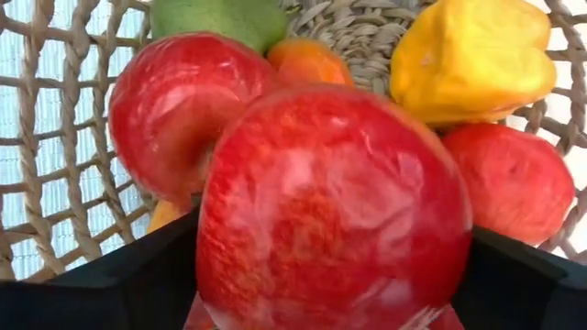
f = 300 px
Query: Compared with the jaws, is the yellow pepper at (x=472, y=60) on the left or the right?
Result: Right.
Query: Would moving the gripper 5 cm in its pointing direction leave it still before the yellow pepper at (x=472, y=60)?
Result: Yep.
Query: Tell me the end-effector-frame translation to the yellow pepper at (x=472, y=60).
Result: Right: 8.1 cm, up: 5.4 cm, forward: 6.5 cm.
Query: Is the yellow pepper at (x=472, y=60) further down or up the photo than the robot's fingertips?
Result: Up.
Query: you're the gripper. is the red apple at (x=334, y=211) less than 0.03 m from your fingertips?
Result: Nope.
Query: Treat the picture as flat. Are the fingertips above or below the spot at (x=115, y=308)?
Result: Above.
